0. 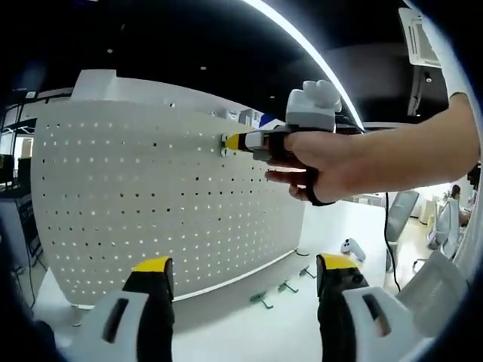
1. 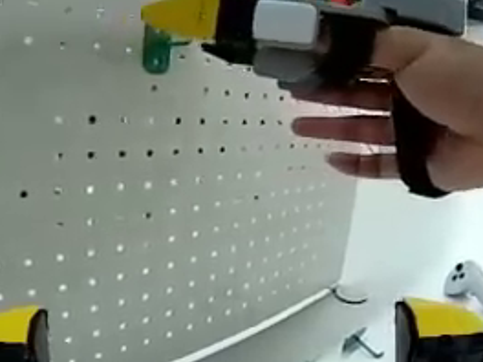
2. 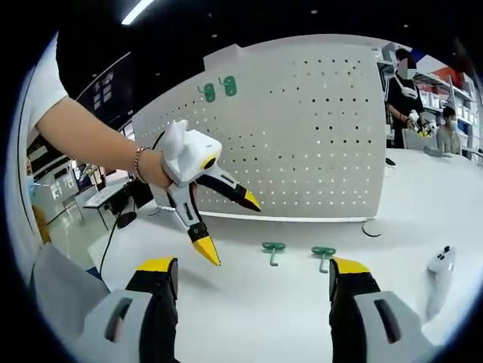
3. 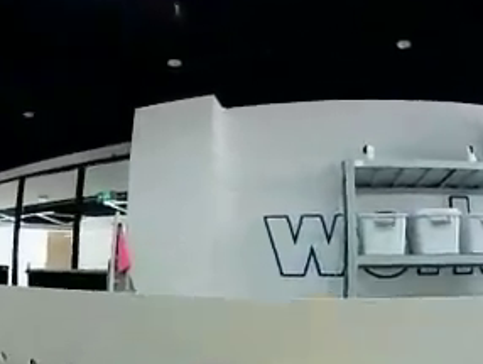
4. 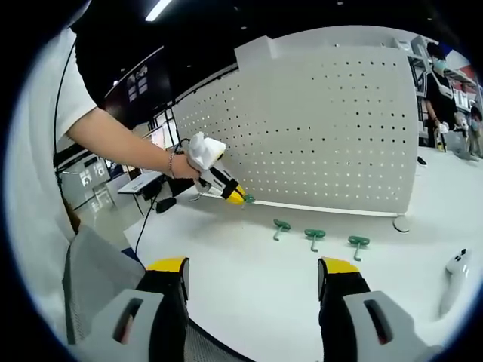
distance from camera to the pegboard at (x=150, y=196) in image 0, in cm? It's 21.9 centimetres away.
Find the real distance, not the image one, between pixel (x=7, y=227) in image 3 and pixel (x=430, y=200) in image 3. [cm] Just about 474.8 centimetres.
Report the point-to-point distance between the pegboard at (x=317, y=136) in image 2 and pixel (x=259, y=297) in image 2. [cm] My estimate is 28.8 centimetres.
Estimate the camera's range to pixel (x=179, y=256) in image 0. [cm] I'd estimate 25.8 centimetres.
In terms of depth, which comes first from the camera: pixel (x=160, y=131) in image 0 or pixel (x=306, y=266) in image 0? Pretty sure it's pixel (x=160, y=131) in image 0.
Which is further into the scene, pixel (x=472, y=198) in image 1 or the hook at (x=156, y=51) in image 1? Pixel (x=472, y=198) in image 1 is deeper.
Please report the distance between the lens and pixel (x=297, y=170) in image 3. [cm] Somewhere near 270.3 centimetres.
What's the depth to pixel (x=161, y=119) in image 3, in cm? That's 295.5 centimetres.
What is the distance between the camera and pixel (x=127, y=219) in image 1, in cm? The depth is 30.0 centimetres.
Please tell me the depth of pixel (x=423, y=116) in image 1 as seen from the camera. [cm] Maybe 20.9 centimetres.
